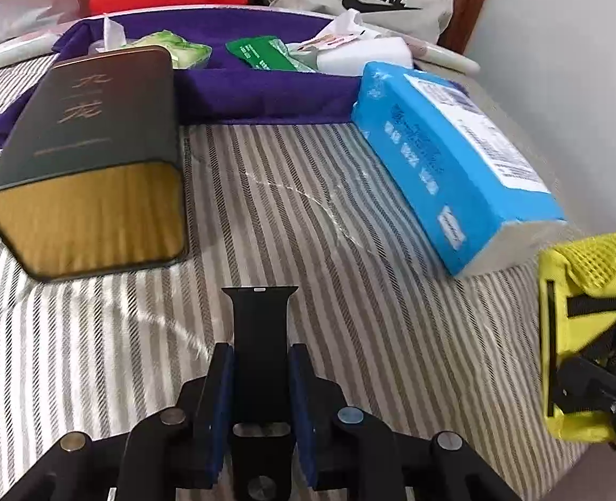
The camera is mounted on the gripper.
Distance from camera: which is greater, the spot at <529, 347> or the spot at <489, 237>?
spot at <529, 347>

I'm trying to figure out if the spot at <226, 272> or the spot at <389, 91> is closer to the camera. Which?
spot at <226, 272>

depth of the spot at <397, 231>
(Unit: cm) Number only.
19.1

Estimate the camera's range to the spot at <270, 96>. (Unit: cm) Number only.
20.9

